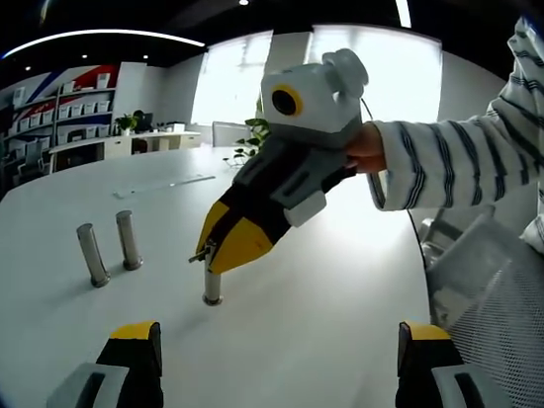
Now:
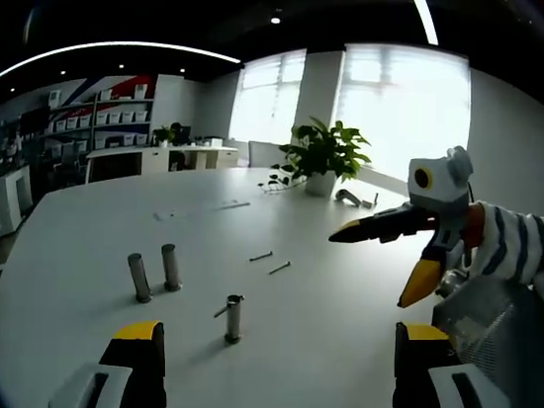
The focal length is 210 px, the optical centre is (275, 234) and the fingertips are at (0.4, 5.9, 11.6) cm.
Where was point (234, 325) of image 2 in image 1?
[214, 287]
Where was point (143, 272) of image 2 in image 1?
[96, 247]
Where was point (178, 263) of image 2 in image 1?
[136, 234]
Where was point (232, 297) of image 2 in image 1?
[199, 257]
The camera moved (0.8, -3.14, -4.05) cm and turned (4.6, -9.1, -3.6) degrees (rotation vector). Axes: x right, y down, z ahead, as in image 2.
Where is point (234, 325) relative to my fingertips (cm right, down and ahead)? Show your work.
In image 1: (214, 287)
Lens distortion: too large to triangulate
Depth ≈ 19.7 cm
Right of the camera ≈ -4.1 cm
Down from the camera ≈ 9.3 cm
From the fingertips = (right, down, depth) − fingertips = (-4.1, 9.3, 19.7) − (0.4, 5.9, 11.6) = (-4.5, 3.4, 8.1) cm
If I closed now, would that point be between the fingertips? no
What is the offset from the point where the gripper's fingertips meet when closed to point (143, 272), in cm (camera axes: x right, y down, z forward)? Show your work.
In image 1: (96, 247)
Lens distortion: too large to triangulate
Depth ≈ 21.7 cm
Right of the camera ≈ -16.1 cm
Down from the camera ≈ 4.7 cm
From the fingertips = (right, down, depth) − fingertips = (-16.1, 4.7, 21.7) − (0.4, 5.9, 11.6) = (-16.5, -1.2, 10.1) cm
If I closed now, would that point be between the fingertips? no
